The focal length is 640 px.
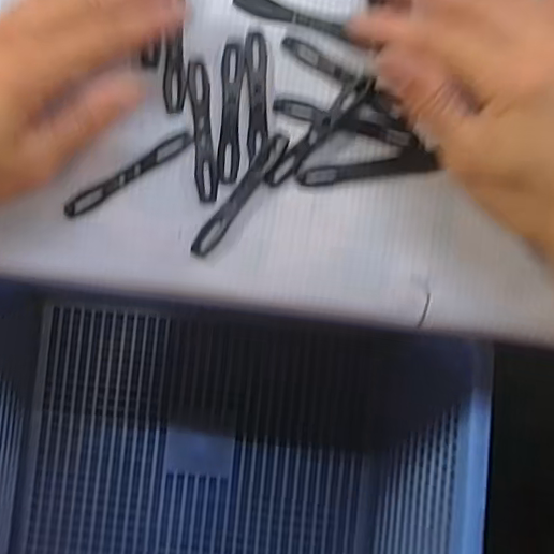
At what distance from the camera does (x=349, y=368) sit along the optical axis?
0.478 meters

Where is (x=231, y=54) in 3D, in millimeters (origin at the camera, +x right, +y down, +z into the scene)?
(-22, -107, 296)

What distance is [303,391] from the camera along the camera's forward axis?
0.475 metres

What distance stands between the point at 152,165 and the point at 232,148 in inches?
1.52

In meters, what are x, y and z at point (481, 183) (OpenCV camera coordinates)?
(0.080, -0.039, 0.270)

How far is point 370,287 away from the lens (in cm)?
31.2

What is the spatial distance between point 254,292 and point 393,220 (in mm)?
73

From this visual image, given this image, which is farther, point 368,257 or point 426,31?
point 368,257

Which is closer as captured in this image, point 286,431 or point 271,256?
point 271,256

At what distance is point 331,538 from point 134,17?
1.253ft

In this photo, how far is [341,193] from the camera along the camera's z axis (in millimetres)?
307

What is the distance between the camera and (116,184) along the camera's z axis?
29.2 cm

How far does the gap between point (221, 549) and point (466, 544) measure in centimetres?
16.7

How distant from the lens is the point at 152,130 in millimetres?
292

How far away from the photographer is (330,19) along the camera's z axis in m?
0.302

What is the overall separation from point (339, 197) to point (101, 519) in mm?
299

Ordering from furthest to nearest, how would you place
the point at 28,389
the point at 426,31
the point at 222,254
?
the point at 28,389, the point at 222,254, the point at 426,31

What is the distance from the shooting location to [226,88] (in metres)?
0.296

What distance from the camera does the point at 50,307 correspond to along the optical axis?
17.49 inches

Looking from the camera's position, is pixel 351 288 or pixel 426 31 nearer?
pixel 426 31

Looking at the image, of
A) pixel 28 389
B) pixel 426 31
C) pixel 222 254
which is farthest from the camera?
pixel 28 389

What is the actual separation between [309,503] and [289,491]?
0.017m

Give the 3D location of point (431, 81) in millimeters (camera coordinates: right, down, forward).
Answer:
(61, -80, 262)
